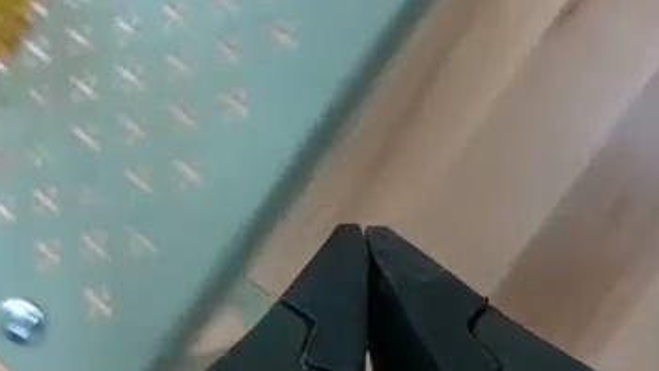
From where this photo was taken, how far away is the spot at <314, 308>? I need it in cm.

7.4 centimeters

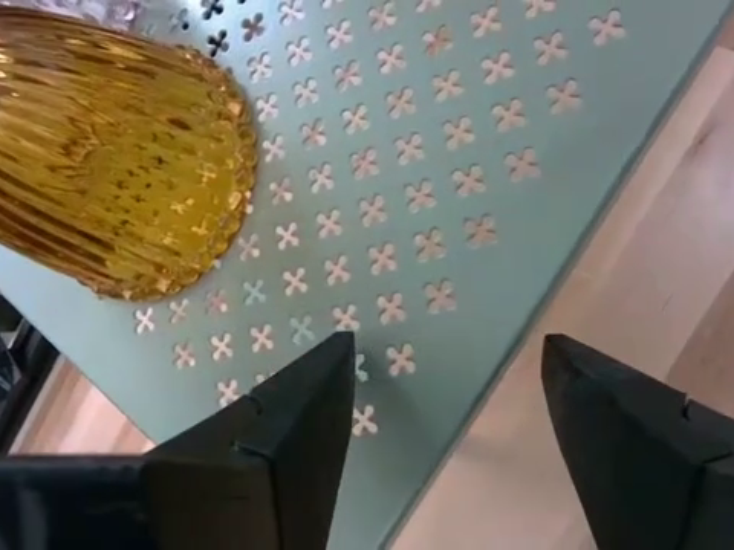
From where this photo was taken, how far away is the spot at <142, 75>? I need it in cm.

11.0 centimeters

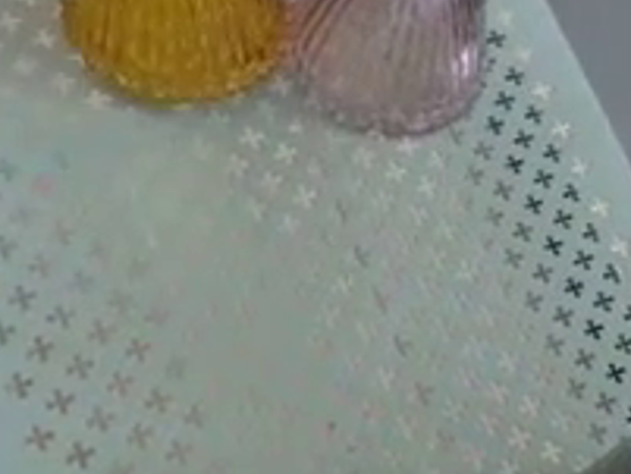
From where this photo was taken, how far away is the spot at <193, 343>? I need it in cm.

30.5 centimeters

